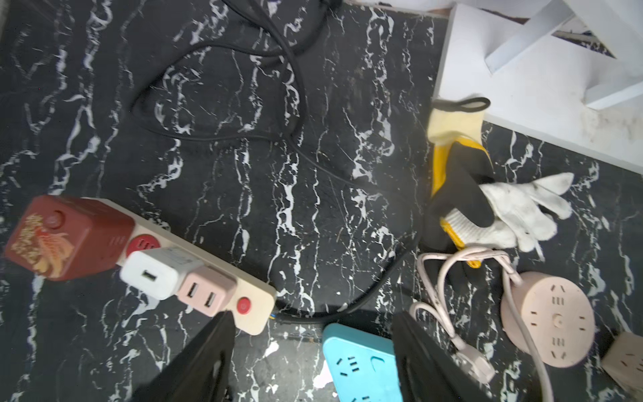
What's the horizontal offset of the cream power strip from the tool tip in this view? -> That's 7.0 centimetres to the left.
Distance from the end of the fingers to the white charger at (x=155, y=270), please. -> 16.8 centimetres from the fingertips.
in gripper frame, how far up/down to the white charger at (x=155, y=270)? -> Move 5.2 centimetres down.
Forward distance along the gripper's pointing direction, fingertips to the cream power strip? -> Roughly 11.1 centimetres.
